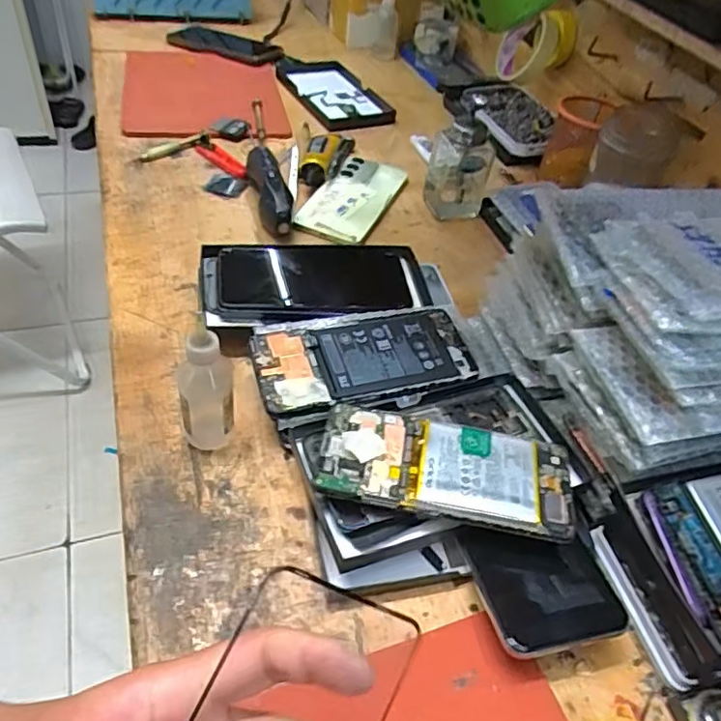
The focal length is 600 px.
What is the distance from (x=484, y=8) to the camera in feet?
1.01

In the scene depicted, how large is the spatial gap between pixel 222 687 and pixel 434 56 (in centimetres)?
87.8

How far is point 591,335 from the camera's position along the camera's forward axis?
1.226ft

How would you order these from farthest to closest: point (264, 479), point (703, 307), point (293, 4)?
point (293, 4), point (264, 479), point (703, 307)

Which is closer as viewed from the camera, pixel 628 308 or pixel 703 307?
pixel 703 307

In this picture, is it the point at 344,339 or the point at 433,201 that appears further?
the point at 433,201

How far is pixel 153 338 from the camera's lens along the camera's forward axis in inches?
18.60

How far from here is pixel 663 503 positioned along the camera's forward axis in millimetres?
338

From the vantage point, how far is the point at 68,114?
2022 mm

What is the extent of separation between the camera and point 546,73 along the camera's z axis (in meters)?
0.73

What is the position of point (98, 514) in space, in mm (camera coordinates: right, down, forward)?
(-479, 281, 1086)

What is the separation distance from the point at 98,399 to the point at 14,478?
22.3 centimetres

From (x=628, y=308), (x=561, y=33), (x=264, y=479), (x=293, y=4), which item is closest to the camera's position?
(x=628, y=308)

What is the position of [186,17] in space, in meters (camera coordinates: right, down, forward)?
(-0.253, -0.498, 0.865)

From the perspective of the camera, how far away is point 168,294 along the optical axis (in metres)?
0.51

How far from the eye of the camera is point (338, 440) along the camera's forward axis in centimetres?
38.0

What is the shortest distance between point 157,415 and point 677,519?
0.34 metres

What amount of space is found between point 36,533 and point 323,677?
1017mm

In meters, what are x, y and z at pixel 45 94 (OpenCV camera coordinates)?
(-1.042, -0.882, 1.971)

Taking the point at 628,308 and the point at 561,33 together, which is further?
the point at 561,33

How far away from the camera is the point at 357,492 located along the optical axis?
35.3 cm

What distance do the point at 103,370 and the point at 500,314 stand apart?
1.08 m

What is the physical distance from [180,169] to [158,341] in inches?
9.91
